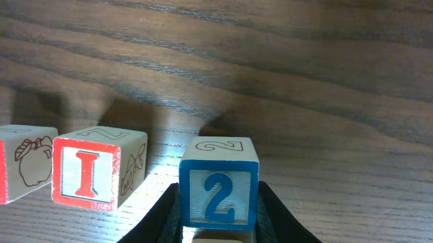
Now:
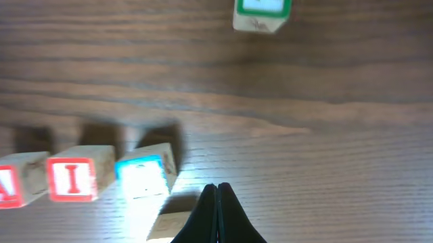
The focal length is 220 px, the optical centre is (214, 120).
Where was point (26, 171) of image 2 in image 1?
[23, 151]
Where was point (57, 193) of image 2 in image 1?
[63, 192]
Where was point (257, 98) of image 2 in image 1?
[369, 93]
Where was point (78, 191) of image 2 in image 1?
[93, 194]
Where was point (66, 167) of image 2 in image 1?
[80, 154]
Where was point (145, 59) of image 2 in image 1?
[215, 14]
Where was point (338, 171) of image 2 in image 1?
out of view
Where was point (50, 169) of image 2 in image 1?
[57, 153]
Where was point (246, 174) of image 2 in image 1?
[330, 200]
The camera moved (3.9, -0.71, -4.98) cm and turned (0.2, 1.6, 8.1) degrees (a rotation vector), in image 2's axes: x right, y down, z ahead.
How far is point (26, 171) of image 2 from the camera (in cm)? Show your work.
In image 1: (23, 151)
Lens distortion: small
Corrected for the turn = (23, 151) rotated by (-0.2, -1.6, -8.1) degrees = (18, 180)
Shift in y = 180 - 171 = 9 px, too small to triangulate
Depth by eye ≈ 14.7 cm
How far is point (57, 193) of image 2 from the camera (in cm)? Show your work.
In image 1: (63, 192)
Lens distortion: small
Corrected for the turn = (63, 192) rotated by (-0.2, -1.6, -8.1) degrees = (66, 216)
Shift in y = 216 - 193 = 23 px
Pixels from centre = 216 - 120 = 96 px
Depth = (focal length · move down - pixels from centre · move ahead) / shift = (220 · (-0.71) - 96 · (-4.98)) / 23 = (-156.2 - (-478.08)) / 23 = 321.88 / 23 = 14.0 cm
